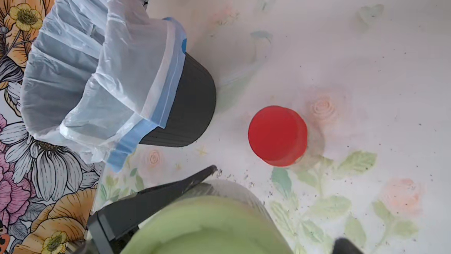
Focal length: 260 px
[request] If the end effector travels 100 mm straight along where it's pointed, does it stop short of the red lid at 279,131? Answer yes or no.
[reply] Yes.
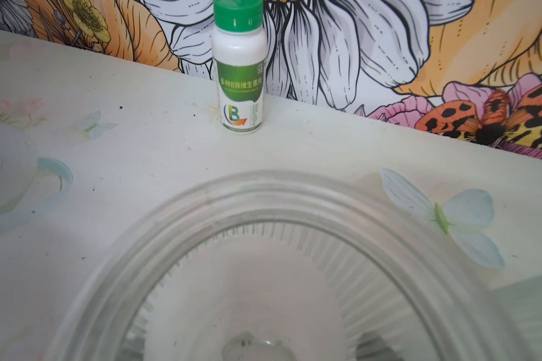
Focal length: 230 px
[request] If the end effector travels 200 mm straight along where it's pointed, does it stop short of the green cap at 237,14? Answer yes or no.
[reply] No.
